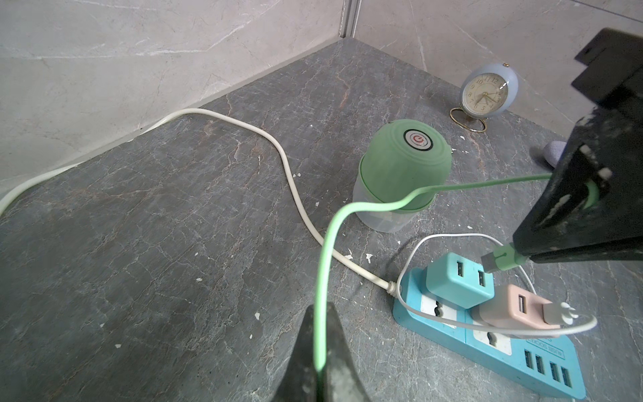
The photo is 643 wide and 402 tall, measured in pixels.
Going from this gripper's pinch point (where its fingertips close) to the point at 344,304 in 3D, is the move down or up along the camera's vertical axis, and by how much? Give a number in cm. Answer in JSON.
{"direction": "down", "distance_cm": 5.8}

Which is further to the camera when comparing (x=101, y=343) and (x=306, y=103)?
(x=306, y=103)

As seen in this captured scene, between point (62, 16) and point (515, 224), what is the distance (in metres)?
0.60

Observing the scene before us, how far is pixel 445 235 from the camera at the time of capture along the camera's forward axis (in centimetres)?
29.4

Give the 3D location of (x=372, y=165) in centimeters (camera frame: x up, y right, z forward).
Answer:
(2.5, 5.3, 22.9)

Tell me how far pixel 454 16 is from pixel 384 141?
0.52 meters

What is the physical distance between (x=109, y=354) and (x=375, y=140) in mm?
293

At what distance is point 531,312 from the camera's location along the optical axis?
0.568ft

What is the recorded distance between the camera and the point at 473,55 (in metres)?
0.54

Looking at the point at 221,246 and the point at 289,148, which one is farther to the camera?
the point at 289,148

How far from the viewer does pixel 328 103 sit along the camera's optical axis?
1.415 ft

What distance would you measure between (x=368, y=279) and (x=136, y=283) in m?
0.23

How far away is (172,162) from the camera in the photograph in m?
0.31

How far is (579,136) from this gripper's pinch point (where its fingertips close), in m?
0.13

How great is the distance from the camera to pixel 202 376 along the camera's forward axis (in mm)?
187

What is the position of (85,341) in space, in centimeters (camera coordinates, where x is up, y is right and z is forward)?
(-11.9, -19.9, 19.0)

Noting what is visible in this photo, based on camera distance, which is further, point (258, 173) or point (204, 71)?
point (204, 71)

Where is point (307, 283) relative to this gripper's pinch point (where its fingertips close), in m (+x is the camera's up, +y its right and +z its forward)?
(-0.040, -0.015, 0.144)

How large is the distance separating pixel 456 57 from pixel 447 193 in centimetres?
42.0

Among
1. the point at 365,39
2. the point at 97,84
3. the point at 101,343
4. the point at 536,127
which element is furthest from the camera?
the point at 365,39

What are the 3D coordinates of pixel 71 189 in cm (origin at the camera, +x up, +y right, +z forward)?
(0.2, -29.4, 26.5)

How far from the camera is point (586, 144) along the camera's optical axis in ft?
0.30

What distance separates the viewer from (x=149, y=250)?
23.8cm

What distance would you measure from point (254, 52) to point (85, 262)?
1.368ft

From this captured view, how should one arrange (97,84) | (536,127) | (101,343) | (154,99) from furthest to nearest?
1. (536,127)
2. (154,99)
3. (97,84)
4. (101,343)

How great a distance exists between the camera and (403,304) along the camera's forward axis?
21.2cm

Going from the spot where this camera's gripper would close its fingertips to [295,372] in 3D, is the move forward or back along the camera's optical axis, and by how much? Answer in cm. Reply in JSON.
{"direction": "back", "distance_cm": 3.1}
